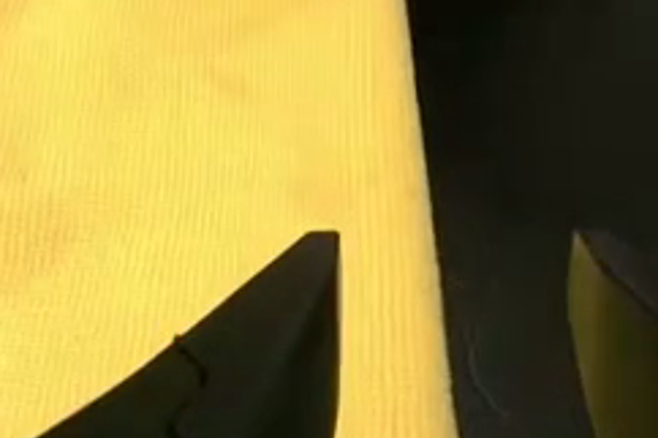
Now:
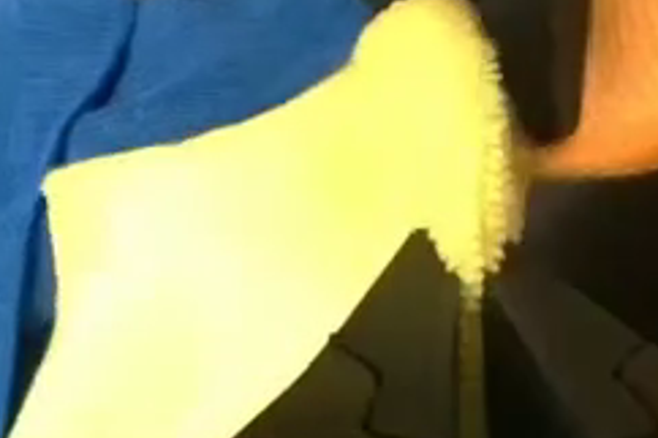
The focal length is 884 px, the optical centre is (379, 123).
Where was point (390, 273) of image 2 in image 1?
on the gripper
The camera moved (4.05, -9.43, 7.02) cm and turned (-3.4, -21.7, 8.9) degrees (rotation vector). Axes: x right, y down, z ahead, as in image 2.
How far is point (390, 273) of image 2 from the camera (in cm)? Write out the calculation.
In image 1: it moves with the camera, so can't triangulate
Depth by eye ≈ 9.2 cm
